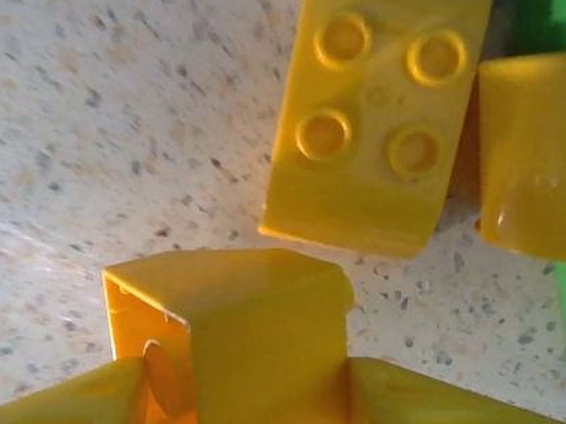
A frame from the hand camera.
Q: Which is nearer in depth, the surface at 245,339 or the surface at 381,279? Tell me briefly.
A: Closer: the surface at 245,339
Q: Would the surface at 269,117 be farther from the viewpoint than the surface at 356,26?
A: yes
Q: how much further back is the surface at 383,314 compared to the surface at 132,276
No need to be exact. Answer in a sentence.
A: It's 29 mm deeper.
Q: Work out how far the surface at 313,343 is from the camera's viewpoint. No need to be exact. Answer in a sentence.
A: I'd estimate 87 mm.
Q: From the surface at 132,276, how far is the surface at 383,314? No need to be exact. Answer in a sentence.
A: The distance is about 58 mm.
